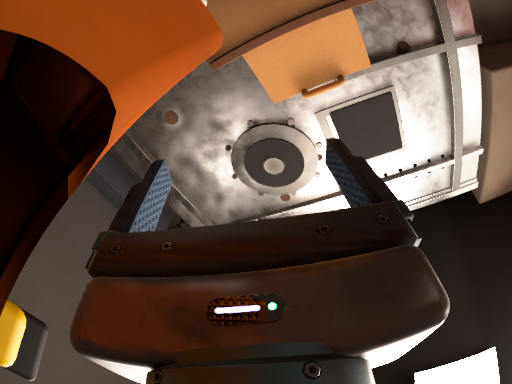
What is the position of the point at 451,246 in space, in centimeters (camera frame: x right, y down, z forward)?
(160.7, 44.8, 147.7)

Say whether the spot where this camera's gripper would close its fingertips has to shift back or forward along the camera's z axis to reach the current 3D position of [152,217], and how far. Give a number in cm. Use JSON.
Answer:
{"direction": "back", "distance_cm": 3.5}

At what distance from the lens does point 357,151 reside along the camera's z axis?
42.26 inches

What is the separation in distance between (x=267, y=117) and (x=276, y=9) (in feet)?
3.006

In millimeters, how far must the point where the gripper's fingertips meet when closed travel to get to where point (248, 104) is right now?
920

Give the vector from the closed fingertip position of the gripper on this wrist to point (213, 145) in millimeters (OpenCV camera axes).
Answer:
(-208, -213, 1021)

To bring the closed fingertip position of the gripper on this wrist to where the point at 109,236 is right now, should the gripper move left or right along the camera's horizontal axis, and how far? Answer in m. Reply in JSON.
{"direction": "left", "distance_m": 0.049}

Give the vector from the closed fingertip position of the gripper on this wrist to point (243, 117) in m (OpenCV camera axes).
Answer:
(-0.050, -0.317, 0.893)

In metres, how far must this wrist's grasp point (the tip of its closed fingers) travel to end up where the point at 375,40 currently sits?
0.930

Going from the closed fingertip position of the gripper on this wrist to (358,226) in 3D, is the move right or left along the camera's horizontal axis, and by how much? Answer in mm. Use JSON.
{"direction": "right", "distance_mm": 39}

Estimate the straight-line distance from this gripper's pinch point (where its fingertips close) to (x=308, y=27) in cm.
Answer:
20.9

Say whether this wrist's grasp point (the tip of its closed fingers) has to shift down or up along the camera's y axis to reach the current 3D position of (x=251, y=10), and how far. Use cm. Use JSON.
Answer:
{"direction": "up", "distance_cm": 12.0}

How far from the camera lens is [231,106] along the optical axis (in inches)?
40.25

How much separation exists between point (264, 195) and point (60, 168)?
1324mm

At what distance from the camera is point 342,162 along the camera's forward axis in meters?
0.130

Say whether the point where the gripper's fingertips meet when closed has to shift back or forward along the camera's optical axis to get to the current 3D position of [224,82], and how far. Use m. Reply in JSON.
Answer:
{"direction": "forward", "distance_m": 0.782}

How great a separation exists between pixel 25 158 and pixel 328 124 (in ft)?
3.518

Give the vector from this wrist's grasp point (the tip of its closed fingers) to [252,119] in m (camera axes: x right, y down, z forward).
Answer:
(-0.009, -0.308, 0.896)

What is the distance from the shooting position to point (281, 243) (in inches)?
2.73

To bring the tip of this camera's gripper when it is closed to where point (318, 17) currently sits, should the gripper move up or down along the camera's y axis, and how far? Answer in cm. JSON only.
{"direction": "up", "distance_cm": 11.2}
